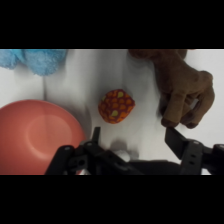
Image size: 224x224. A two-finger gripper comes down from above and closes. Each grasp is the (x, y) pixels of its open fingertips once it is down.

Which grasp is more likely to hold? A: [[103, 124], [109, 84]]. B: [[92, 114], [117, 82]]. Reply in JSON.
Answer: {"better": "A", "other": "slips"}

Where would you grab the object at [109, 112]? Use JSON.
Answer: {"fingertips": [[97, 117], [133, 92]]}

